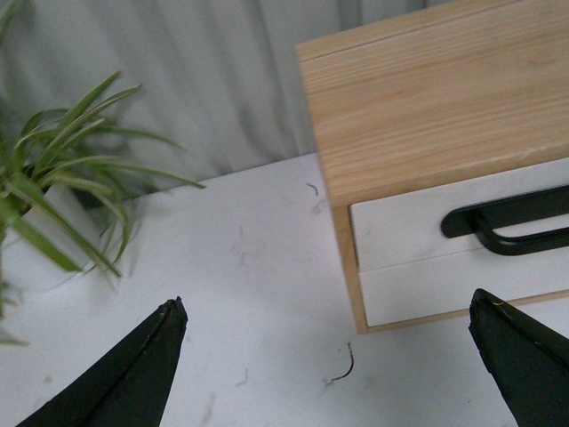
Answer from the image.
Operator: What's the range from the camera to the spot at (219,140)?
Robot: 57.4 cm
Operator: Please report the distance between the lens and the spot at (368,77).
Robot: 31.2 cm
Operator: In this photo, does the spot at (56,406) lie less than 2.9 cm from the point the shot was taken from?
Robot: no
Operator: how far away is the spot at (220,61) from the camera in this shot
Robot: 48.0 cm
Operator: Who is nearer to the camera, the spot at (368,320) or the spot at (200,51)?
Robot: the spot at (368,320)
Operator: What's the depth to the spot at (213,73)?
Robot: 48.9 cm
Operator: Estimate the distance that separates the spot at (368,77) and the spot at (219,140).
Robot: 31.8 cm
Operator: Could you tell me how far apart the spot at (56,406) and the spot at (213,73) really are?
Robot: 48.9 cm
